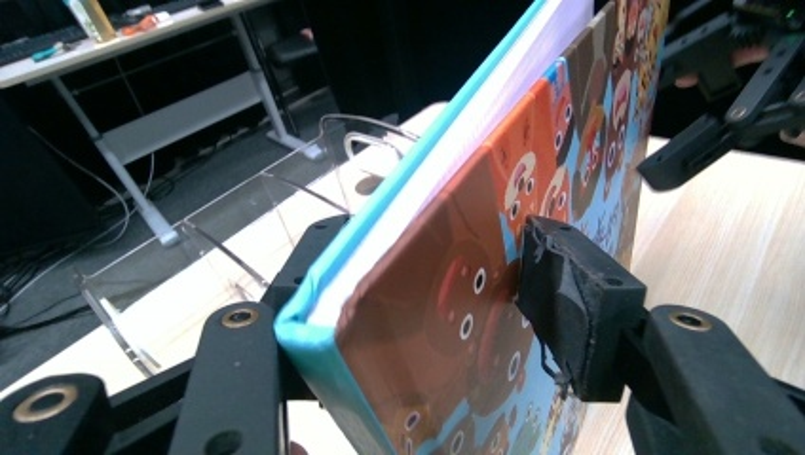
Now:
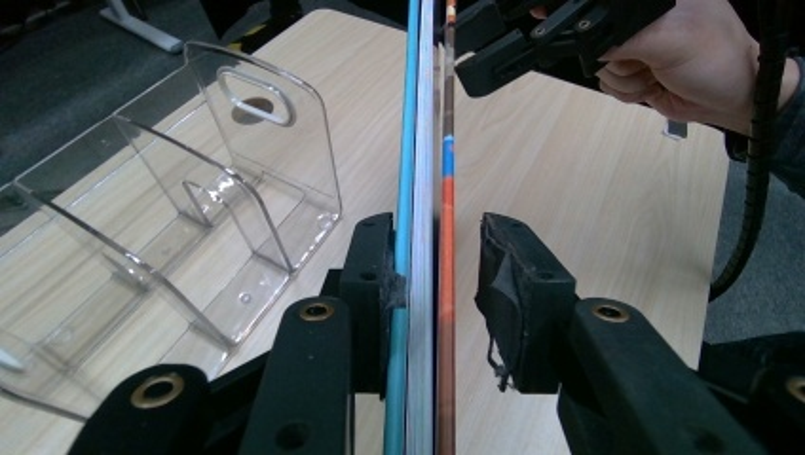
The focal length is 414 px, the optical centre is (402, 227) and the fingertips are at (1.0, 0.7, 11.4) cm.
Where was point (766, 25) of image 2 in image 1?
out of view
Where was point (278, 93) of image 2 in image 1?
[393, 150]
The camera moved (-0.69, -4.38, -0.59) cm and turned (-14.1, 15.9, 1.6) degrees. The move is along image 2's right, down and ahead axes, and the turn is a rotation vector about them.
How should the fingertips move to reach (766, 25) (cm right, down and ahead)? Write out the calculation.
Match in image 1: out of view, so can't triangulate
Estimated depth ≈ 21.7 cm
Right of the camera ≈ 19.2 cm
Down from the camera ≈ -10.7 cm
Offset = (right, down, depth) − fingertips = (19.2, -10.7, 21.7) − (1.0, 0.7, 11.4) = (18.2, -11.4, 10.3) cm
Would the fingertips close on that exact spot? no
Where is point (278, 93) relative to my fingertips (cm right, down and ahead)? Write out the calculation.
Match in image 1: (393, 150)
Lens distortion: small
With the camera's turn undone = (393, 150) rotated by (14.1, -15.9, -1.6) degrees = (264, 32)
Disparity in y = 32 − 93 = -61 px
Pixels from centre = 32 − 227 = -195 px
Depth = (focal length × move down − pixels from centre × move ahead) ÷ disparity = (414 × (-4.38) − (-195) × (-0.59)) ÷ (-61) = (-1813.32 − 115.05) ÷ (-61) = -1928.37 ÷ (-61) = 31.6 cm
Right of the camera ≈ -9.6 cm
Down from the camera ≈ -10.3 cm
Offset = (right, down, depth) − fingertips = (-9.6, -10.3, 31.6) − (1.0, 0.7, 11.4) = (-10.6, -11.0, 20.2) cm
Would the fingertips close on that exact spot? no
